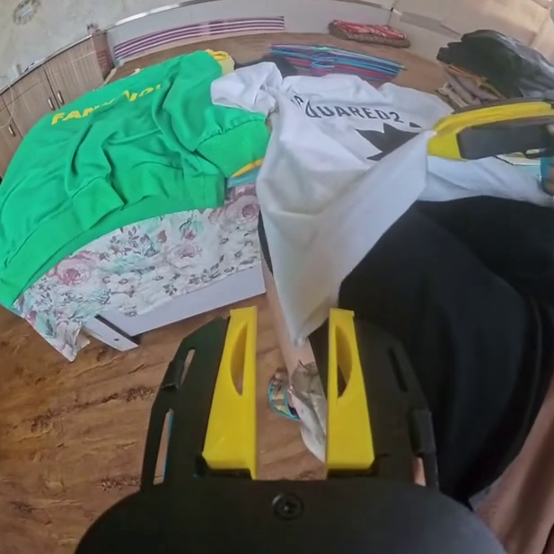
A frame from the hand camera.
In the depth comparison of the green shirt at column 106, row 165 and the spot at pixel column 207, row 303, the closer one is the green shirt at column 106, row 165.
Of the spot at pixel column 224, row 98 and the floral-covered platform at column 160, row 263, the camera is farther from the floral-covered platform at column 160, row 263.
Depth comparison of the spot at pixel column 164, row 134 and the spot at pixel column 109, row 460: the farther is the spot at pixel column 109, row 460.
From the lens, the spot at pixel column 345, row 357 is about 0.088 m away.
Of the spot at pixel column 464, row 385 and the spot at pixel column 233, row 118, the shallower in depth is the spot at pixel column 464, row 385.
